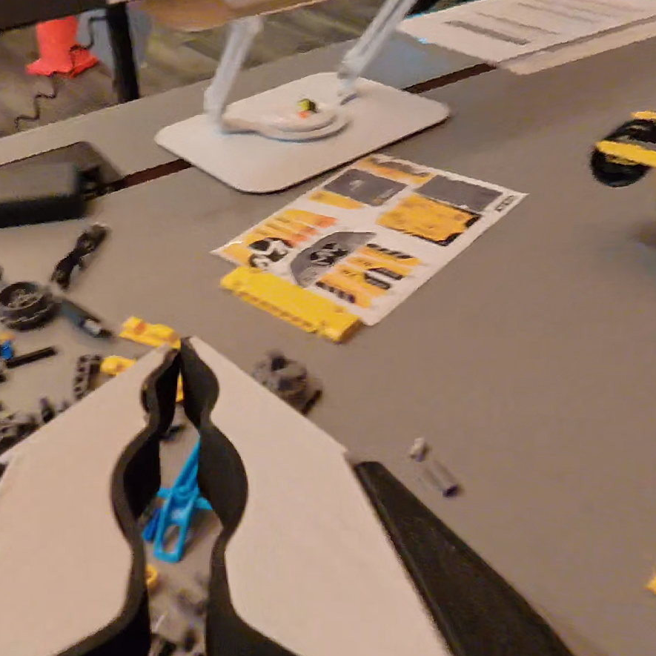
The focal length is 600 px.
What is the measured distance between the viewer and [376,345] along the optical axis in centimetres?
35.1

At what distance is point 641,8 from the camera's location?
0.827 metres

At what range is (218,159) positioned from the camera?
1.708ft

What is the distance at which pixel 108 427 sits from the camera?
0.316 feet

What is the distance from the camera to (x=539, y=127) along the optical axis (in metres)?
0.581

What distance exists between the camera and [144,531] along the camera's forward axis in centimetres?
23.7

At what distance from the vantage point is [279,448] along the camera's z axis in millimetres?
98

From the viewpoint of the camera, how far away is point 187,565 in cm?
23.2

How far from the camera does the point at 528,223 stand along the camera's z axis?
459 millimetres
